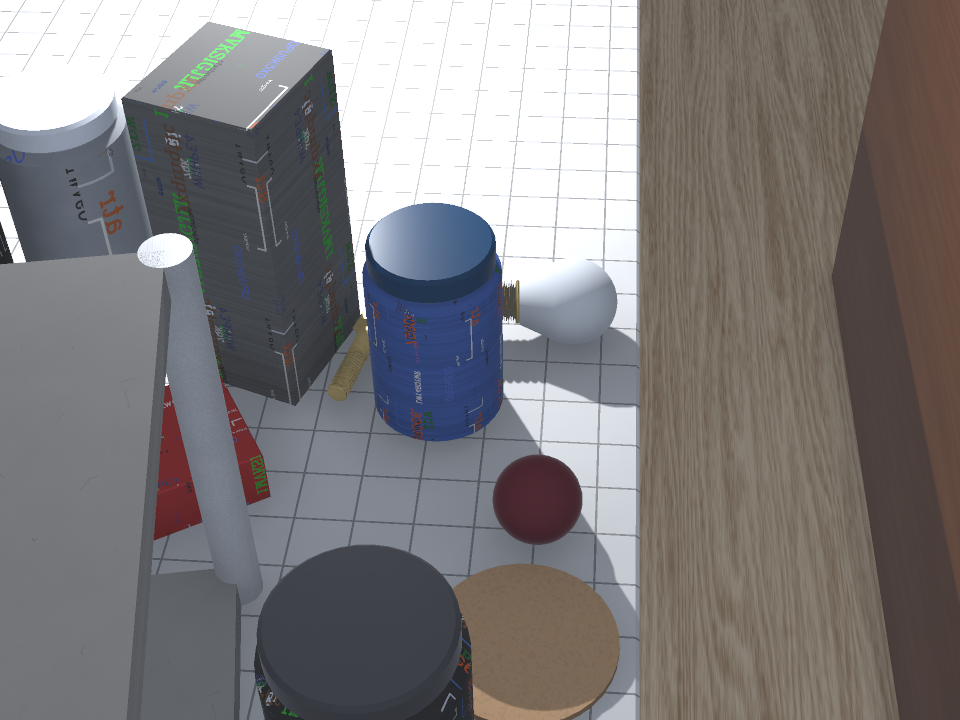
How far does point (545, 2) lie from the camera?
1.090 m

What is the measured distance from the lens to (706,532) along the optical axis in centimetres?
156.4

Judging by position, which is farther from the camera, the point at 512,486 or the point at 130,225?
the point at 130,225

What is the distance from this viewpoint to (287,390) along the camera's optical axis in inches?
30.22

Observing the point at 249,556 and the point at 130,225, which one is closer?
the point at 249,556

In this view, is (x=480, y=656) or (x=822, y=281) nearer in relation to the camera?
(x=480, y=656)

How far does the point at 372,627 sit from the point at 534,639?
6.35 inches

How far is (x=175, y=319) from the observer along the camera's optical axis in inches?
21.57

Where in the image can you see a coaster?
(536, 643)

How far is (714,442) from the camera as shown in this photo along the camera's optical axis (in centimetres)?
166.3

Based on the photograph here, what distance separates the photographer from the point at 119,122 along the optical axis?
0.767 meters

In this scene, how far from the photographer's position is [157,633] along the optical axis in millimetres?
646

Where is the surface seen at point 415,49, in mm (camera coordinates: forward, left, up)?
(1044, 48, 233)

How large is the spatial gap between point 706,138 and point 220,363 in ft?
4.806

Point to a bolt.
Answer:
(351, 362)

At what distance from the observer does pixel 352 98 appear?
0.998 m

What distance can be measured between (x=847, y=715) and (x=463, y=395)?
2.742 ft

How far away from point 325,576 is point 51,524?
12.2cm

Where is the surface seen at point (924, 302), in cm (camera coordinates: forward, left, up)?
(135.9, -43.5, 5.6)
